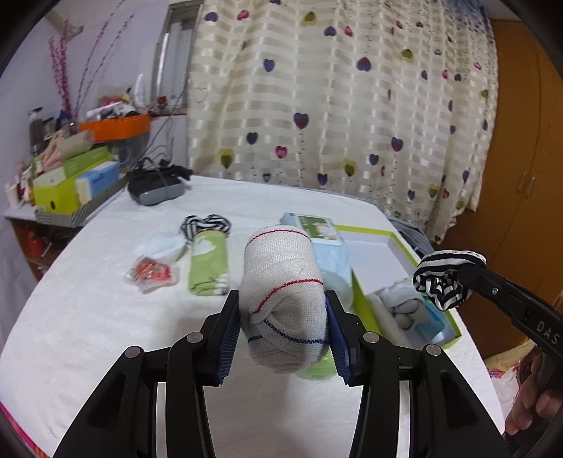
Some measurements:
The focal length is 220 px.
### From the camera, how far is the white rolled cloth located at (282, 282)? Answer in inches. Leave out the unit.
3.8

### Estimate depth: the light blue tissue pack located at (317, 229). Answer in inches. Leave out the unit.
12.7

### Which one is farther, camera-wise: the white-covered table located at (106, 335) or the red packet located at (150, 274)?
red packet

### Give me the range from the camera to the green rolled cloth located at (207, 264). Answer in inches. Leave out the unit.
11.0

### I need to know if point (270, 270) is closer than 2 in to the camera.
no

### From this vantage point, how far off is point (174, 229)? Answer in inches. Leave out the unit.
14.9

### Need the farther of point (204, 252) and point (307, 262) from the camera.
point (204, 252)

